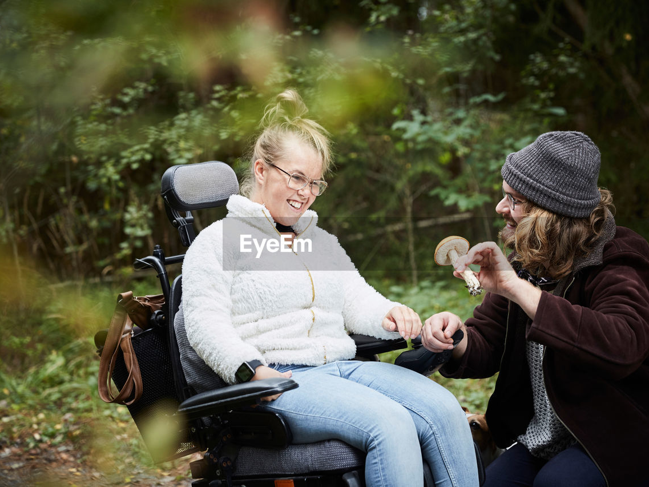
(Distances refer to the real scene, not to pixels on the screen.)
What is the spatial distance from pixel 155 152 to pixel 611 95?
4.54 meters

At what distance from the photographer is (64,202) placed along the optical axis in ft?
20.6

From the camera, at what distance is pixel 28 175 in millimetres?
5832

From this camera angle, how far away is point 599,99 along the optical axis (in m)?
6.44

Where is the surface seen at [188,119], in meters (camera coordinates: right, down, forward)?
(-1.20, -1.09, 5.48)

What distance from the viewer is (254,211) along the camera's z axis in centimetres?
219

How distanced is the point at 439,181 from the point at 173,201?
5.12m

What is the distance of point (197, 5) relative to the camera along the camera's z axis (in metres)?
5.29

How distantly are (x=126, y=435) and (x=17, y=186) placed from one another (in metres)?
3.03

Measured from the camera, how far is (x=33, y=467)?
3.63m

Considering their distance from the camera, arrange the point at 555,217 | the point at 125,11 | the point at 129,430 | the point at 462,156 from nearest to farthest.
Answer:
the point at 555,217, the point at 129,430, the point at 125,11, the point at 462,156

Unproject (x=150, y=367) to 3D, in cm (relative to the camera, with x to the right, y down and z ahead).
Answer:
(-60, 43, 217)

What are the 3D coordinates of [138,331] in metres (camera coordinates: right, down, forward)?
(-0.65, 0.31, 2.19)

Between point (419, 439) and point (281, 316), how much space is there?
591 mm

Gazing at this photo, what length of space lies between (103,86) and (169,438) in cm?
417

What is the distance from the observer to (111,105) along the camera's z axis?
18.6 ft

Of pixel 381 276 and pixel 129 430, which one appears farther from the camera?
pixel 381 276

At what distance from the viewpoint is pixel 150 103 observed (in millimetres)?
5778

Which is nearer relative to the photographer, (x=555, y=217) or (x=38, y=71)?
(x=555, y=217)

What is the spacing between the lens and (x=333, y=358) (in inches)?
84.7

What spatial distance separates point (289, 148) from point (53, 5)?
152 inches

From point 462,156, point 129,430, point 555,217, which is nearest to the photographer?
point 555,217

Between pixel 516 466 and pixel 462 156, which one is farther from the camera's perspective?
pixel 462 156
